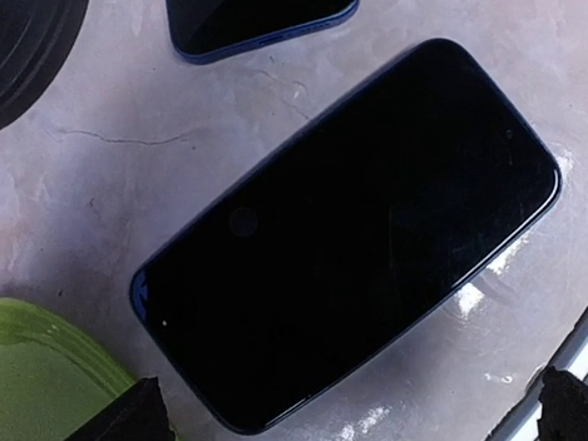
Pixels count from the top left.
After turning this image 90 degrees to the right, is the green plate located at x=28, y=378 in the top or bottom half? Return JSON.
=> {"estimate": "top"}
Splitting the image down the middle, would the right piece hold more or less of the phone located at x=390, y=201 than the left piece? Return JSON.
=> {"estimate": "more"}
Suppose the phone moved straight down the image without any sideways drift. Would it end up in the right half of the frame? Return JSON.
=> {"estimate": "yes"}
